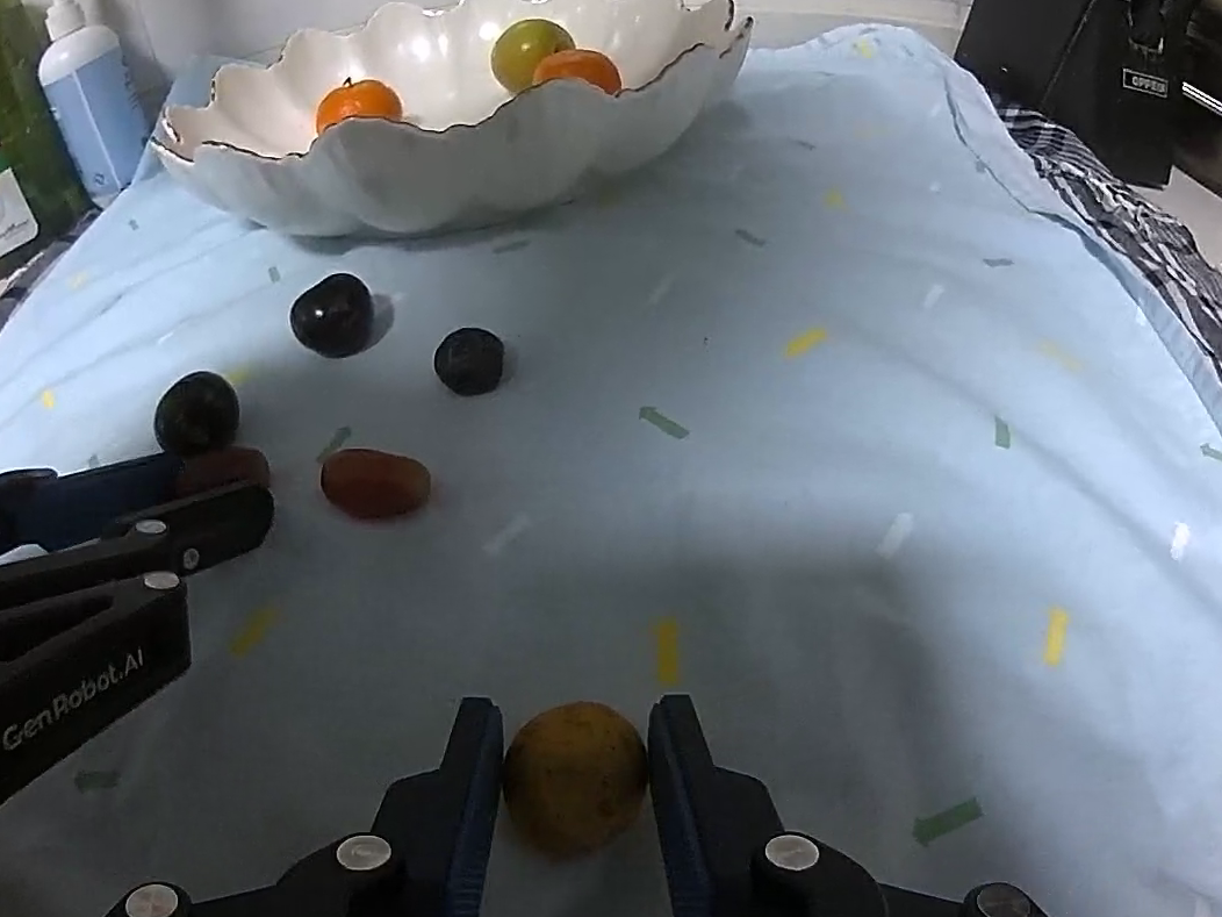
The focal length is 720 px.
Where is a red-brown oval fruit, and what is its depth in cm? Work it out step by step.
Location: (374, 482)
Opposite edges: (375, 450), (375, 521)
Size in the image = 521 - 450 = 71 px
Actual size ~ 1.8 cm
Depth = focal length * actual size / size in the image = 720 * 1.8 / 71 = 18.3 cm
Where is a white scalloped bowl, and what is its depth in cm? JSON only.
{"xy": [380, 190], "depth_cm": 22.4}
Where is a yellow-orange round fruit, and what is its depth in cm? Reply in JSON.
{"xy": [577, 776], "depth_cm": 11.3}
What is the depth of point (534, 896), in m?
0.12
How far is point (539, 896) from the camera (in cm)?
11.9
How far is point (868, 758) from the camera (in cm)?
13.0
